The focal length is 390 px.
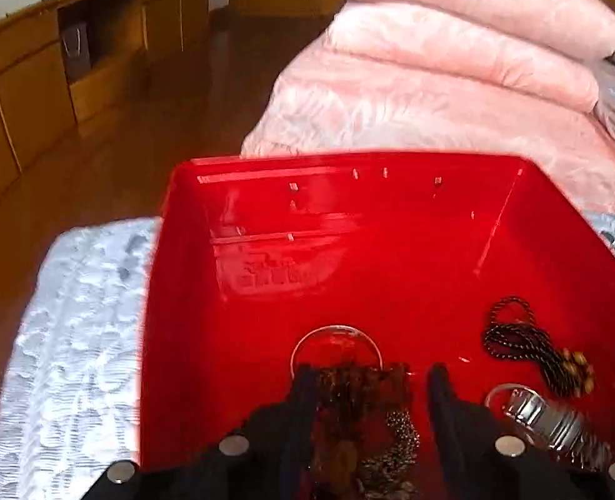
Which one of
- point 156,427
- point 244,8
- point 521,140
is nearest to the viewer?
point 156,427

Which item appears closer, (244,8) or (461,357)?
(461,357)

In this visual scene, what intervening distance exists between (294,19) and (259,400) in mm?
3643

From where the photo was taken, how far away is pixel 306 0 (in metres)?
3.07

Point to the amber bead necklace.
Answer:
(352,422)

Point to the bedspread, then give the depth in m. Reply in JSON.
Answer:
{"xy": [70, 372], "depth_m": 0.190}

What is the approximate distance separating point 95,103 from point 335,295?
172.4 cm

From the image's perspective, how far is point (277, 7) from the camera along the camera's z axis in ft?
10.49

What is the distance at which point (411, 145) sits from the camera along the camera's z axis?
0.59m

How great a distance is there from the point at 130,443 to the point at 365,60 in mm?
771

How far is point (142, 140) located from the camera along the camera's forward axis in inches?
53.03

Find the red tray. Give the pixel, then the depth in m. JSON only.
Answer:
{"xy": [358, 163], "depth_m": 0.239}

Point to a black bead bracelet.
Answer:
(533, 341)

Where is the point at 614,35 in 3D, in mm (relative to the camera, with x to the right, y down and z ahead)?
(613, -484, 523)

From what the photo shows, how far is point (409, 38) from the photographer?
67.1cm

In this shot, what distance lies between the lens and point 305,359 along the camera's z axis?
0.665ft

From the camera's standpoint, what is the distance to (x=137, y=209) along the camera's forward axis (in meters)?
1.06

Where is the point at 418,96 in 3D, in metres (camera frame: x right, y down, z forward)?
(0.189, -0.280, 0.633)

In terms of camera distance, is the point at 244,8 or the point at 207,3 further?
the point at 244,8

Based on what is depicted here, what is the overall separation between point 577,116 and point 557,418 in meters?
0.78

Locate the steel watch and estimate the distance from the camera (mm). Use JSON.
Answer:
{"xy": [552, 425], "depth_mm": 156}

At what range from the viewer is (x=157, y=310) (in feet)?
0.50

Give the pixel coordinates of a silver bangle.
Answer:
[336, 341]
